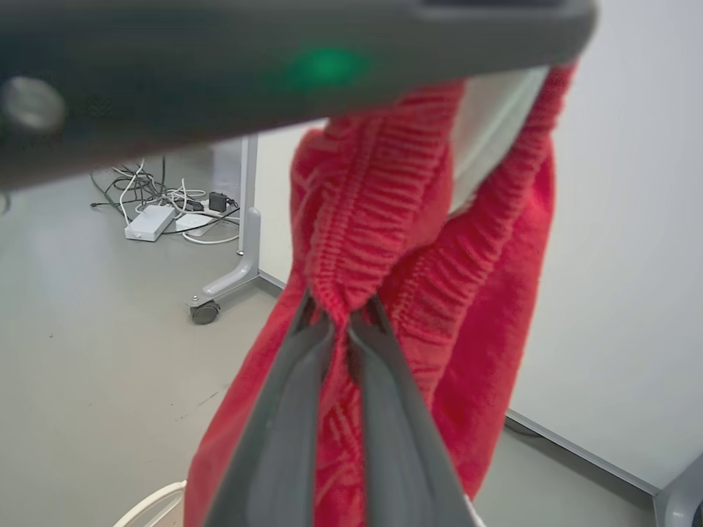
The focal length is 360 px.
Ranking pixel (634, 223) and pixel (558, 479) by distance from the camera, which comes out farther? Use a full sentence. Between pixel (634, 223) and pixel (558, 479), the object deeper in the scene is pixel (558, 479).
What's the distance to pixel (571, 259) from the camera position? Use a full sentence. Pixel (571, 259) has a depth from the camera of 53.5 centimetres.
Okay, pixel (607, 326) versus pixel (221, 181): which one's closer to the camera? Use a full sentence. Comparing pixel (607, 326) and pixel (221, 181), the smaller distance from the camera belongs to pixel (607, 326).
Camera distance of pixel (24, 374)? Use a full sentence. Pixel (24, 374) is at a depth of 64.3 centimetres.
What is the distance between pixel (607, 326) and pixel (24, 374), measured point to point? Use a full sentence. The Euclidean distance from pixel (607, 326) to pixel (24, 374) measures 101.9 centimetres.
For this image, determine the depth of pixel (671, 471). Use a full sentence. The distance between the lens and pixel (671, 471) is 56.1 centimetres.
